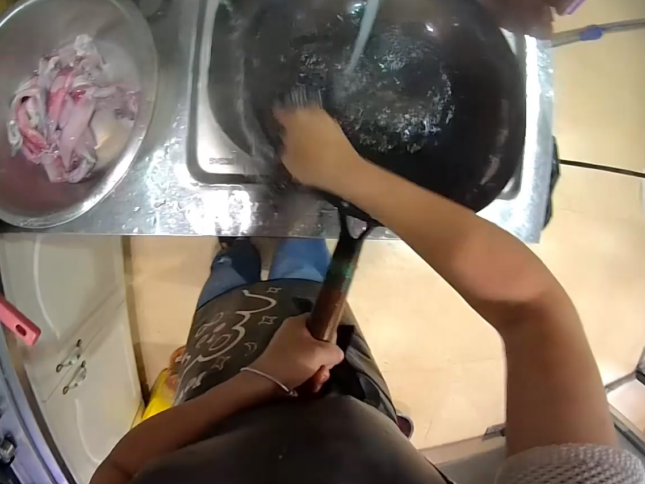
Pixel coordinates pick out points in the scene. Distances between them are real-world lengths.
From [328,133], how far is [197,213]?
8.13 inches

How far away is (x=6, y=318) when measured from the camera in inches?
10.57

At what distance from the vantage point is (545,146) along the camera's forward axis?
48.8 cm

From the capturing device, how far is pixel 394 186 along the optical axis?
27.6cm

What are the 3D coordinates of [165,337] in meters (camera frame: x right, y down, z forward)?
(-0.597, 0.371, 1.209)

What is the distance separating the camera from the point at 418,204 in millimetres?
267

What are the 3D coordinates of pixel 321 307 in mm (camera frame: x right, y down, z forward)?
(0, 67, 360)

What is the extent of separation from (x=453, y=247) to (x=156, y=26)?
0.42 m

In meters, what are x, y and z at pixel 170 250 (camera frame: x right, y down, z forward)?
(-0.509, 0.031, 1.098)

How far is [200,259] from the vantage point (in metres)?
1.12

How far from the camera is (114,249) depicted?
0.93 m

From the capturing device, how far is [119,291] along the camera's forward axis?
3.118ft

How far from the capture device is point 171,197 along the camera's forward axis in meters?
0.40

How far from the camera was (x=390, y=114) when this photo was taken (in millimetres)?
476

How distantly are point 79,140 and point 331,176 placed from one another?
0.32 meters
